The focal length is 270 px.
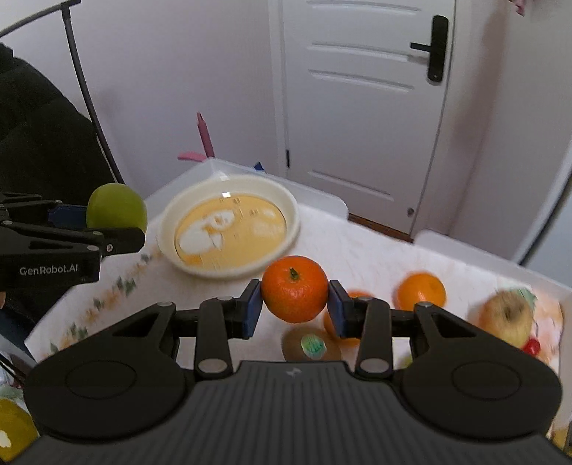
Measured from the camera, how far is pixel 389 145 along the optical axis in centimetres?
114.8

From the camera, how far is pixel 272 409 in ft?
0.149

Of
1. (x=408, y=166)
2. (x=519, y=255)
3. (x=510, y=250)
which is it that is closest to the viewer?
(x=519, y=255)

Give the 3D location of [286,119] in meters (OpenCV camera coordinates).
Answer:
(0.001, -0.594, 1.370)

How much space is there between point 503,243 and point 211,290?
517 millimetres

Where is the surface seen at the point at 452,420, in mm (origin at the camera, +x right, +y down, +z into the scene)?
(31, 36, 36)

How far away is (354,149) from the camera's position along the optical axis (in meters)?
1.269

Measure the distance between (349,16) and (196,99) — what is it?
0.712 metres

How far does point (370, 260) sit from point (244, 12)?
113.9 cm

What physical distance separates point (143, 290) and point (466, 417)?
367 millimetres

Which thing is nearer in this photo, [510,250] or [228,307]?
[228,307]

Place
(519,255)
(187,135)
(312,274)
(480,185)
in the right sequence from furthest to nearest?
(187,135), (480,185), (519,255), (312,274)

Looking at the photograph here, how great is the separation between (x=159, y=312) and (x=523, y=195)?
0.543 m

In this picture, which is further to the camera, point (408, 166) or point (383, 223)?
point (383, 223)

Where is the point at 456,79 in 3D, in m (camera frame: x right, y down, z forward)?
(0.651, -0.583, 0.783)

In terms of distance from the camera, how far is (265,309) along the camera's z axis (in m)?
0.304

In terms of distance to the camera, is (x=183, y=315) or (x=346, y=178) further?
(x=346, y=178)

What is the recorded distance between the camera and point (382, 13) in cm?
77.3

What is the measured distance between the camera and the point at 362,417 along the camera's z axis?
0.137 ft

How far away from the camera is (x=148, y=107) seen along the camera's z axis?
2.501 feet

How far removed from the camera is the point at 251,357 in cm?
26.2

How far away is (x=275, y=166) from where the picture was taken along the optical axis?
1.567m

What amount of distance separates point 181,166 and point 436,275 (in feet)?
3.148
